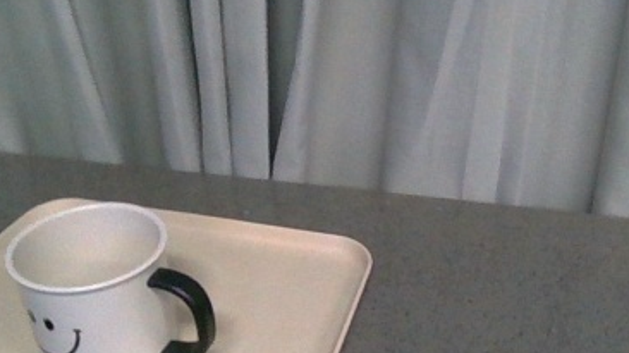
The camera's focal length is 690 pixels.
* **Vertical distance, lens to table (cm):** 31
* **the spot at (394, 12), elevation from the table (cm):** 17
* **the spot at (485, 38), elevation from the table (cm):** 16
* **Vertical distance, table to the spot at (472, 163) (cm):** 4
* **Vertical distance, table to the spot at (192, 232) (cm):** 0
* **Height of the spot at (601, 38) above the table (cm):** 15
